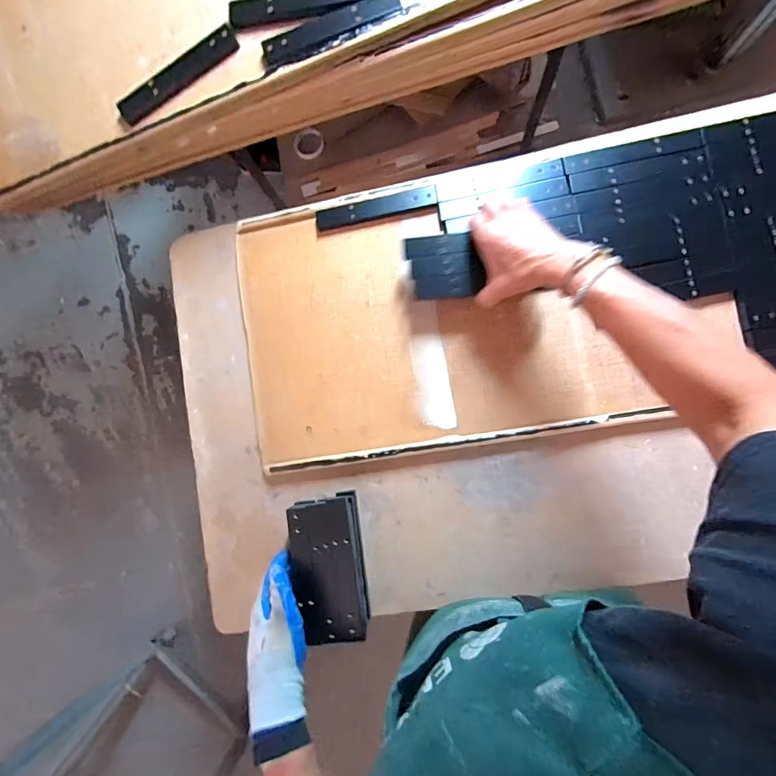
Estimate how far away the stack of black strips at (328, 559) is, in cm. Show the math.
Opposite edges: (318, 499), (337, 643)
Real size ~ 21.0 cm
Size in the image = sqrt((337 - 318)**2 + (643 - 499)**2) = 145 px
Focal length ~ 390 px
Depth = focal length * real size / size in the image = 390 * 21.0 / 145 = 56.5 cm
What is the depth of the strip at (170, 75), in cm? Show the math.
Opposite edges: (120, 119), (235, 34)
Real size ~ 19.0 cm
Size in the image = sqrt((235 - 120)**2 + (119 - 34)**2) = 143 px
Depth = focal length * real size / size in the image = 390 * 19.0 / 143 = 51.8 cm
